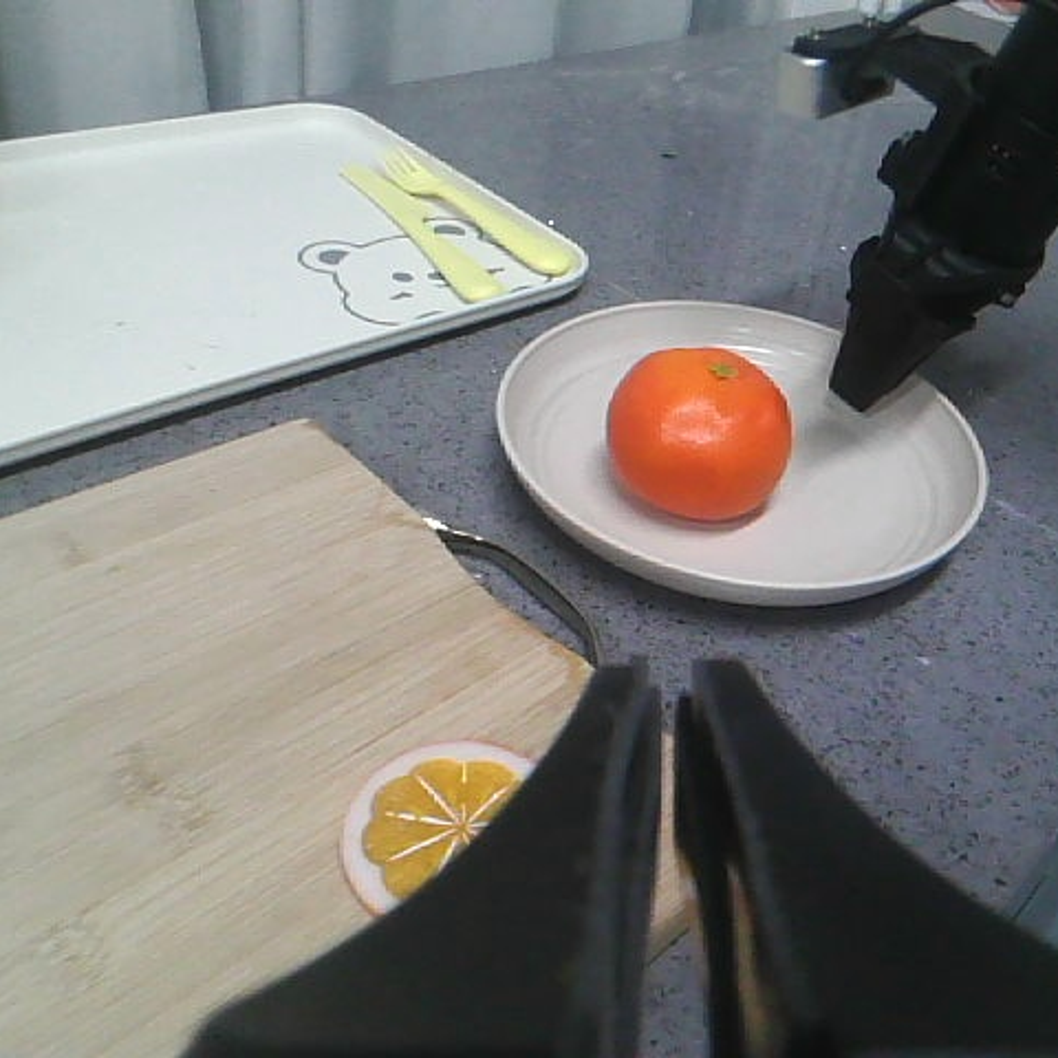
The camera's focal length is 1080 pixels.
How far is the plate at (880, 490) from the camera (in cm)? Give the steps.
True span ≈ 19.3 cm
Edge pixels: (496, 405), (982, 503)
Span in the image = √((982 - 496)² + (503 - 405)²) = 496 px
Depth = focal length × true span / span in the image = 1080 × 19.3 / 496 = 42.0 cm
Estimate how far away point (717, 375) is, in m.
0.404
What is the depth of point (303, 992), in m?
0.062
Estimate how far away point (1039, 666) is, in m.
0.388
